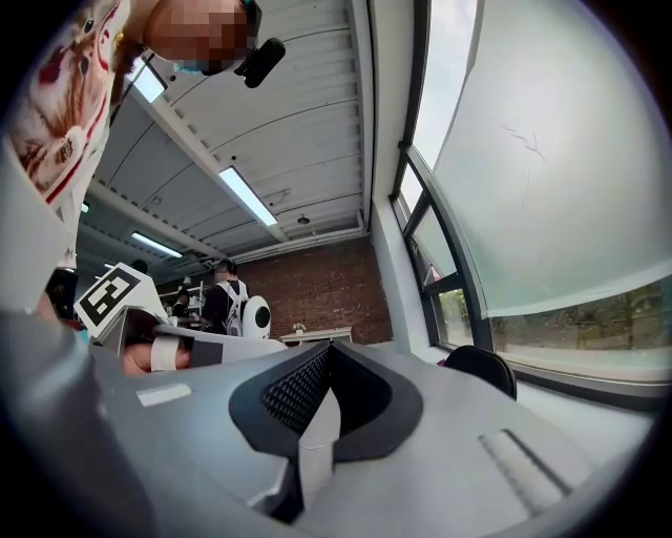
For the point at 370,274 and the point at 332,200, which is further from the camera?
the point at 370,274

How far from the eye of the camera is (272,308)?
10.537 feet

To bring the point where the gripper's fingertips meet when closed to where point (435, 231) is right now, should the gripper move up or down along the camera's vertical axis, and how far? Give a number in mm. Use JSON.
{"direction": "up", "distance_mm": 380}

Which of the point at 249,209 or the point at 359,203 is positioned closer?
the point at 249,209

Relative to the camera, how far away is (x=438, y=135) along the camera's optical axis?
899mm

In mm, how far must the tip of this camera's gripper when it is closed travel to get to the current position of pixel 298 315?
3208

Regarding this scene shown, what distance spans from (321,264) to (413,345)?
7.406 feet

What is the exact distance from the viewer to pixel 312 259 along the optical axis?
3.382 metres

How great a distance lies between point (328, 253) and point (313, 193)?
1.324 meters

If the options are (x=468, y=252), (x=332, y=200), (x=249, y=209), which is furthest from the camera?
(x=332, y=200)

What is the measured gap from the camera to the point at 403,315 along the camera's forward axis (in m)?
1.824

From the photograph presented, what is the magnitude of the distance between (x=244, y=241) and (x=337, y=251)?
2160 mm

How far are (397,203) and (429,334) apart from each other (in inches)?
72.86

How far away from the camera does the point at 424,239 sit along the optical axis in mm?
1735

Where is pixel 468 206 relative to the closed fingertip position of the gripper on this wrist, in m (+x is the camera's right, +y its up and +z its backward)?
(0.946, 0.442, -0.751)

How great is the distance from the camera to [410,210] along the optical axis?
2059mm

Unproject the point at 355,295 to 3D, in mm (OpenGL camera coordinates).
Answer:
(449, -635, -3012)

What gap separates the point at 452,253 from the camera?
40.50 inches

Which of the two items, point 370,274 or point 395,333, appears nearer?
point 395,333

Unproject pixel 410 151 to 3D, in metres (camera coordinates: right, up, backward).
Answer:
(0.792, 1.131, -1.325)

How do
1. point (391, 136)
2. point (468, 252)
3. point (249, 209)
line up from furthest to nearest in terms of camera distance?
point (249, 209) > point (391, 136) > point (468, 252)

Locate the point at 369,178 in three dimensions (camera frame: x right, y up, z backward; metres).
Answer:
(0.508, 1.171, -2.005)

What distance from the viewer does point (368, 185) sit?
214.7 centimetres

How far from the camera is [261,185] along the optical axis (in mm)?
2047

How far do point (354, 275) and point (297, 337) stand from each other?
1.565 meters

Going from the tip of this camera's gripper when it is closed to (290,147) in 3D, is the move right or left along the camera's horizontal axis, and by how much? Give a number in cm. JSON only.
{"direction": "left", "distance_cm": 48.4}

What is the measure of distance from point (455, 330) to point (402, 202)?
1.821 m
